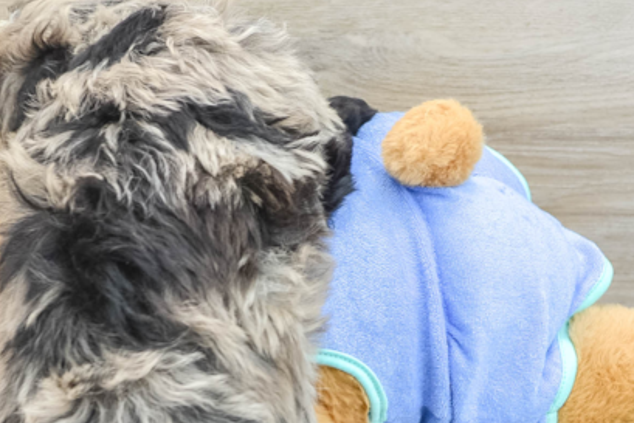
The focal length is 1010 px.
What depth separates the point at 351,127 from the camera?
759 mm

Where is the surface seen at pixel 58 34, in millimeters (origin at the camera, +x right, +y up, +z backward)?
(-166, 113, -640)

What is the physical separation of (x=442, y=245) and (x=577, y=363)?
0.52 ft

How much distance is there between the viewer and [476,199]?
0.74 meters

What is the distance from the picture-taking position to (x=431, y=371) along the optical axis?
70cm

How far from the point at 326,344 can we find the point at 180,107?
0.18 metres

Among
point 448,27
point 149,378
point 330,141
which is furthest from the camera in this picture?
point 448,27

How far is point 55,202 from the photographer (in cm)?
59

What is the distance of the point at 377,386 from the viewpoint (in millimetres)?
684

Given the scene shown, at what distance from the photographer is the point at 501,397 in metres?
0.72

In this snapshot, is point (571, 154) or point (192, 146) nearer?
point (192, 146)

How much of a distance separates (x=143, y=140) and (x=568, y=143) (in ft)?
1.64

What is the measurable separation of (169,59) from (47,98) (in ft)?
0.27

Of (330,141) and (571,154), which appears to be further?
(571,154)

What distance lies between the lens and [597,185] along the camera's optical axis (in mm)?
988

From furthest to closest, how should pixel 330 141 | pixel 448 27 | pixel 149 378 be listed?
1. pixel 448 27
2. pixel 330 141
3. pixel 149 378

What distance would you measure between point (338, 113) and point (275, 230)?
154 millimetres

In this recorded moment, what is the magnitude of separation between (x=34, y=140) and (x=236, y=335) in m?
0.17

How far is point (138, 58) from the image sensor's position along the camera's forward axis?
613 millimetres

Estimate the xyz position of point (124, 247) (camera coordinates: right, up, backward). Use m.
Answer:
(-0.11, -0.02, -0.57)

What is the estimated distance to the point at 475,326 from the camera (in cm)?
70

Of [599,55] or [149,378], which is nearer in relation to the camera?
[149,378]

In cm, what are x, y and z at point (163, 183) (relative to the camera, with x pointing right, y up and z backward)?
(-9, 2, -59)
